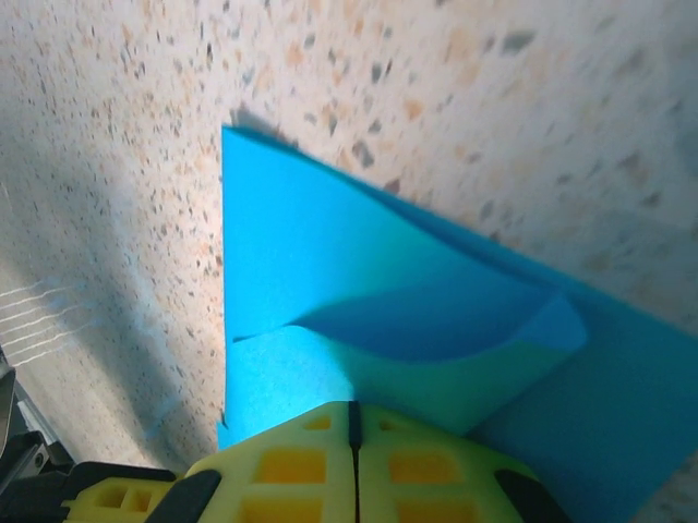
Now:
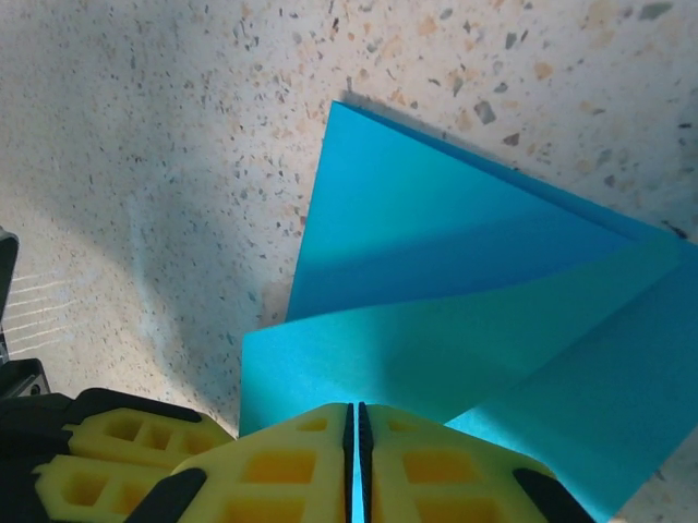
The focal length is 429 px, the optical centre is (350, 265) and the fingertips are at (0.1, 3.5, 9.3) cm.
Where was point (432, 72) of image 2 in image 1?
[307, 107]
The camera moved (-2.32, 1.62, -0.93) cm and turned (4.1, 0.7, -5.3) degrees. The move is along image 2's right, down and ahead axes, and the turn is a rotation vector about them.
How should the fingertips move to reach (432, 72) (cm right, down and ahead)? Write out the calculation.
Match in image 1: (307, 107)
Lens distortion: small
Corrected for the turn = (307, 107) rotated by (-4.1, -0.7, 5.3) degrees = (316, 137)
Disparity in x = 316 − 432 = -116 px
Pixels from centre = 316 − 350 = -34 px
Depth = (focal length × move right − pixels from centre × move ahead) / disparity = (429 × (-2.32) − (-34) × (-0.93)) / (-116) = (-995.28 − 31.62) / (-116) = -1026.9 / (-116) = 8.9 cm
Right of the camera = (x − centre x) × depth / focal length = (432 − 350) × 8.9 / 429 = 1.7 cm
Down from the camera = (y − centre y) × depth / focal length = (72 − 265) × 8.9 / 429 = -4.0 cm
From the fingertips = (right, down, depth) − fingertips = (1.7, -4.0, 8.9) − (0.1, 3.5, 9.3) = (1.6, -7.5, -0.4) cm
Would the fingertips close on that exact spot? no
